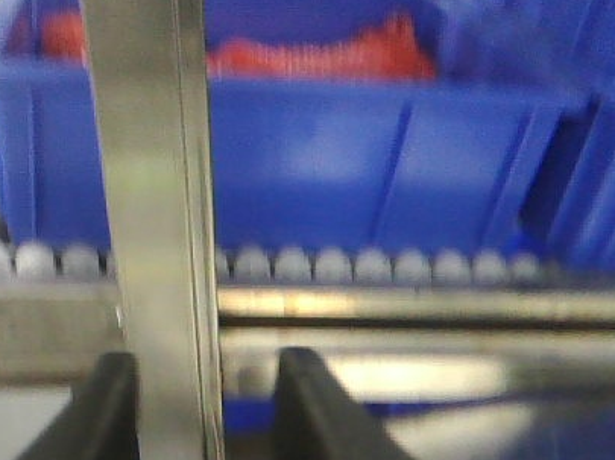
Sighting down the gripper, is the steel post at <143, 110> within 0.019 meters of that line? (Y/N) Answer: N
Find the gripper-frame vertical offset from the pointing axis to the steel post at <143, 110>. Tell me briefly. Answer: You'd move 0.031 meters down.
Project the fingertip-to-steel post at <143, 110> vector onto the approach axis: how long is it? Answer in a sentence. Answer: The remaining forward travel before the fingers are even with the steel post at <143, 110> is 0.317 meters.
